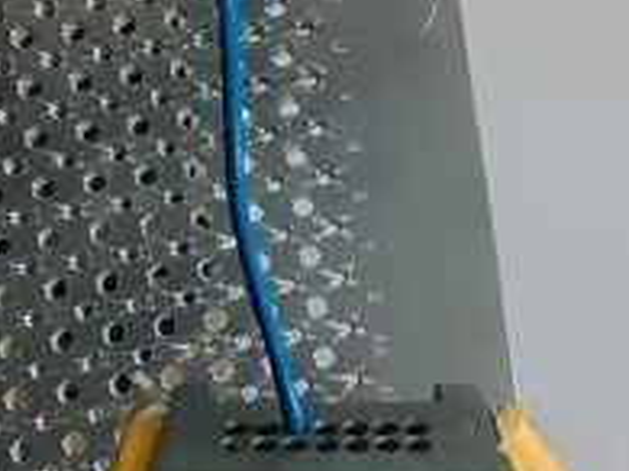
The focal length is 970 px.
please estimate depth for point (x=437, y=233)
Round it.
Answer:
I'd say 0.38 m.
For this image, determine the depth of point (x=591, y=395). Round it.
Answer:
0.40 m.
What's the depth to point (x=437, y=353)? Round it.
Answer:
Maybe 0.37 m.
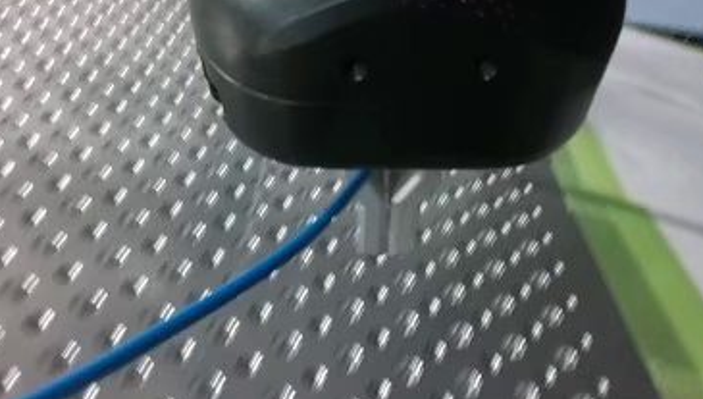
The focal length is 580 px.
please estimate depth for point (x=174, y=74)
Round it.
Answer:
I'd say 0.30 m.
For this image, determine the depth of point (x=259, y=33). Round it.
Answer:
0.08 m.
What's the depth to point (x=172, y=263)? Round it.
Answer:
Maybe 0.19 m.
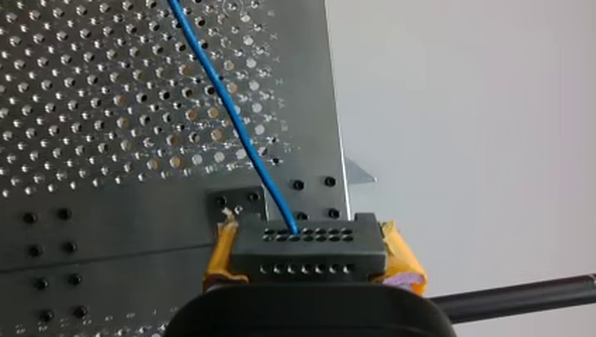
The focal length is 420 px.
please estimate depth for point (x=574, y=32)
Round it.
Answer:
I'd say 0.42 m.
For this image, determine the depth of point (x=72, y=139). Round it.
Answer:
0.38 m.
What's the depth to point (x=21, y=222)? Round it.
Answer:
Maybe 0.38 m.
